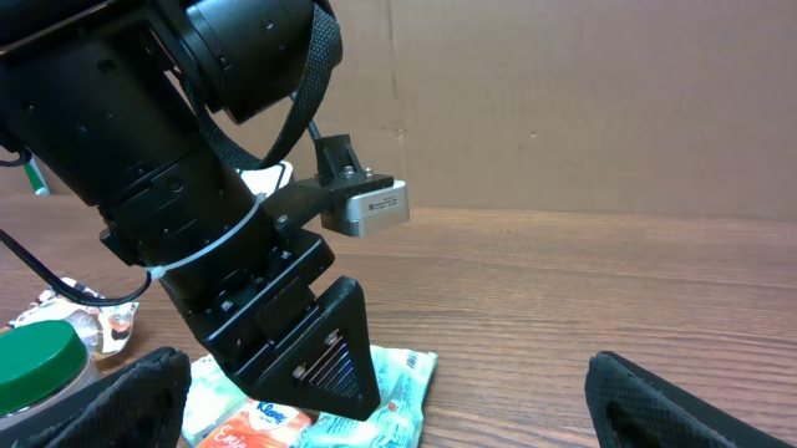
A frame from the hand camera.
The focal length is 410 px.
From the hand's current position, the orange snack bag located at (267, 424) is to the left.
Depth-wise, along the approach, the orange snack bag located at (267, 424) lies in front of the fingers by 115 millimetres.
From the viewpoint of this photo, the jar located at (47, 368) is 258 millimetres away.
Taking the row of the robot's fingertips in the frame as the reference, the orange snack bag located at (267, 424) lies below it.
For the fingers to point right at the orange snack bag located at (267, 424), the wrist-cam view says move down.
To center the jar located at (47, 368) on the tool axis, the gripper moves 224 millimetres to the left and 122 millimetres down.
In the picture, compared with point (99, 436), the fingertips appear higher.
